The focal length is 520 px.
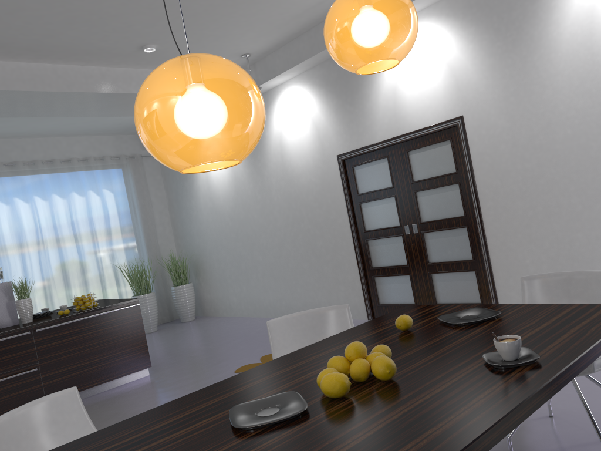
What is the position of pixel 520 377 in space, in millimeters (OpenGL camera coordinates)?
(621, -429, -1467)

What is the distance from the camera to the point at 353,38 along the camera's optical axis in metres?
1.85

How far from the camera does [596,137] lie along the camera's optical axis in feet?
13.9

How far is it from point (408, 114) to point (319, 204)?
177 cm

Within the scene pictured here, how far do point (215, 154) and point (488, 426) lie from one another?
3.07 feet

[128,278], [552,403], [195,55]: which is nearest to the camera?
[195,55]

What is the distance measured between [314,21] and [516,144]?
8.51ft

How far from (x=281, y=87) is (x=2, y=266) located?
5.01 metres

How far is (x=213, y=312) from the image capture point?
9154mm

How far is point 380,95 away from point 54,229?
5730 mm

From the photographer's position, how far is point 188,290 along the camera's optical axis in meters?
9.07

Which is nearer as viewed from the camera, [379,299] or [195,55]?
[195,55]

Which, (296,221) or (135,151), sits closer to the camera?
(296,221)

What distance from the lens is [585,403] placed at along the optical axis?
242 cm

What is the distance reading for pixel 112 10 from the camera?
15.2 feet

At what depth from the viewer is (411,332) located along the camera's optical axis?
222 centimetres

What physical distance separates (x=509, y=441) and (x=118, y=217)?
25.8 ft

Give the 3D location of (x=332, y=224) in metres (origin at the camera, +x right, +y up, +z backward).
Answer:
(0.41, 0.01, -6.63)

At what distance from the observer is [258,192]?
7690 mm

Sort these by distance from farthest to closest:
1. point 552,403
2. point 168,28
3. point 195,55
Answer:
point 168,28 → point 552,403 → point 195,55

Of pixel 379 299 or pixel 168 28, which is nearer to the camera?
pixel 168 28

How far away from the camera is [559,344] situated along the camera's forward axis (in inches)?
66.6

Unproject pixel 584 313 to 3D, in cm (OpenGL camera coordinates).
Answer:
(109, -34, -200)
